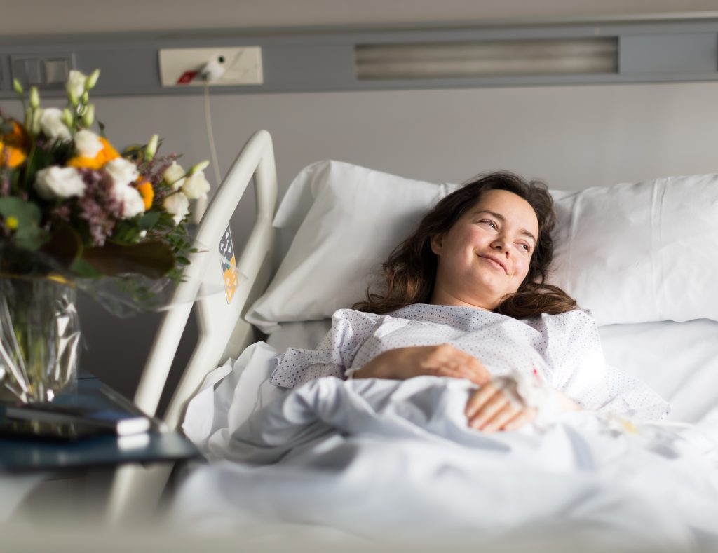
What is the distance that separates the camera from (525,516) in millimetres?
1053

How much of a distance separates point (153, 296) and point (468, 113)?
5.00 ft

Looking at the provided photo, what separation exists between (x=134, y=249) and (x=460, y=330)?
31.6 inches

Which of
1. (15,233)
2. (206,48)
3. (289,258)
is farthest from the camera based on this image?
(206,48)

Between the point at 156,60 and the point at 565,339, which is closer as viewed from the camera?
the point at 565,339

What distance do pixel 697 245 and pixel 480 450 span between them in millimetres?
962

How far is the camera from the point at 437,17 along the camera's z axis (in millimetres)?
2410

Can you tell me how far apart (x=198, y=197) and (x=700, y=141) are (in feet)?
5.70

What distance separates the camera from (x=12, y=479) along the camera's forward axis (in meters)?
1.16

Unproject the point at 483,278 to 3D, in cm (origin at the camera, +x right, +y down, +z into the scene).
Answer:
(28, 0, 176)

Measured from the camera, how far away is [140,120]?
2572 mm

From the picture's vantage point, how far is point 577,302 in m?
1.87

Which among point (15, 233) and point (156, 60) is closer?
point (15, 233)

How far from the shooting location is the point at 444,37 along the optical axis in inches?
92.7

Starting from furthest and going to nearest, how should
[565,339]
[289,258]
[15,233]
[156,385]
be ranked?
[289,258] > [565,339] > [156,385] > [15,233]

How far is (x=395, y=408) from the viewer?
1.27 metres

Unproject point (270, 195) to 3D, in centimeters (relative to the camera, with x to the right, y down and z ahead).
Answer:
(-25, -22, 214)

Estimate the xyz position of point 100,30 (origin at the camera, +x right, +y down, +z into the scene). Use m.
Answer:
(-0.85, -0.81, 2.53)

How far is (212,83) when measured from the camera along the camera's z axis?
246 cm

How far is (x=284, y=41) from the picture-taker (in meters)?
2.40

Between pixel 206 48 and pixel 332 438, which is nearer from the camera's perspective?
pixel 332 438

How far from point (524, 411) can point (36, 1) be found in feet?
7.03

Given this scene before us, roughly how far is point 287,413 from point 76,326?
0.37m
